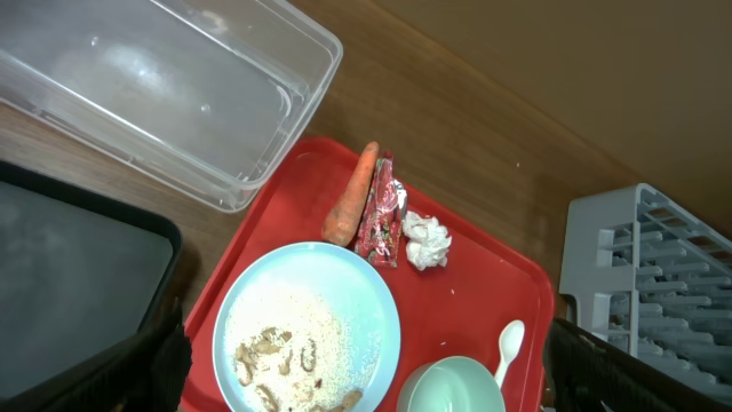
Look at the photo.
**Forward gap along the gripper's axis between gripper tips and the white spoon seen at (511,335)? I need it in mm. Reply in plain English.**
Counting only the direction the gripper points, the white spoon seen at (511,335) is ahead of the jaw tips by 275mm.

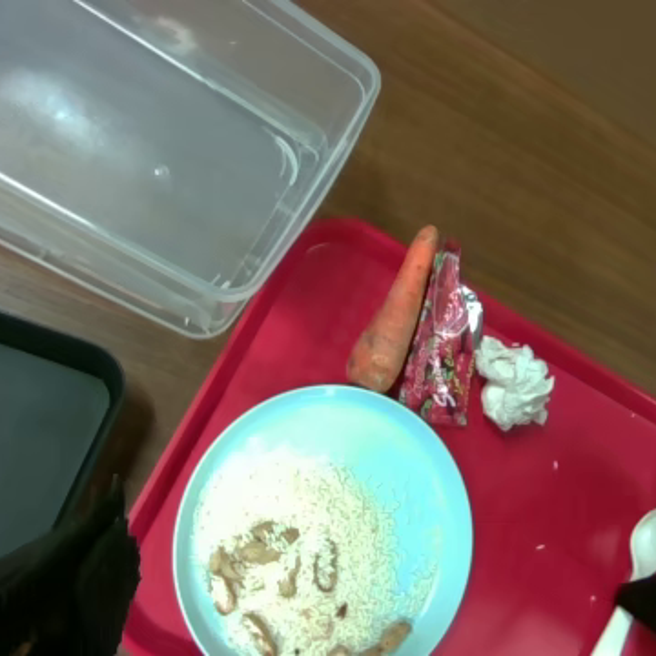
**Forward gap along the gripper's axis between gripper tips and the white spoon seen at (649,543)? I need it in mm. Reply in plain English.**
Counting only the direction the gripper points, the white spoon seen at (649,543) is ahead of the jaw tips by 269mm.

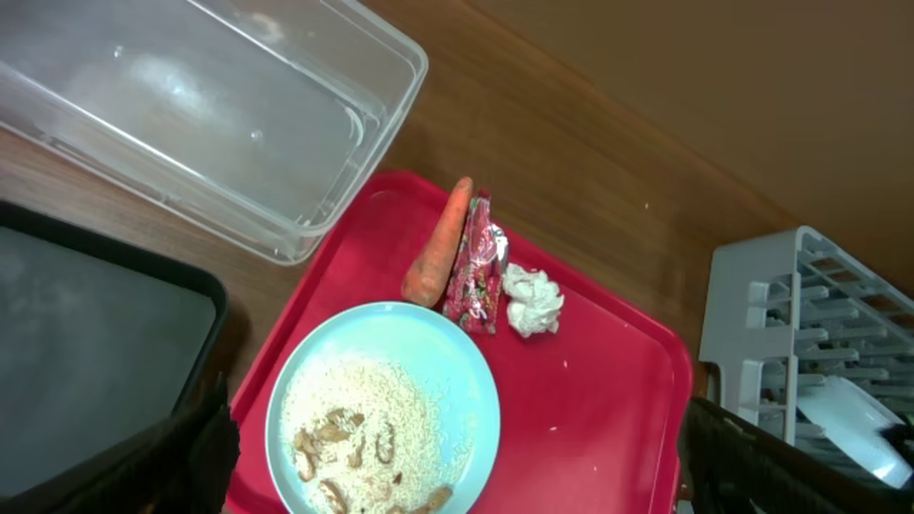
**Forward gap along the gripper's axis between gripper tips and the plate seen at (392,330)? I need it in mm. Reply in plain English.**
Counting only the direction the gripper points, the plate seen at (392,330) is ahead of the jaw tips by 251mm.

